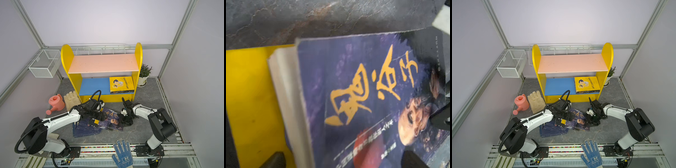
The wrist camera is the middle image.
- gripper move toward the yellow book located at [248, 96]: Left: 5.5 centimeters; up: 3.9 centimeters; forward: 1.3 centimeters
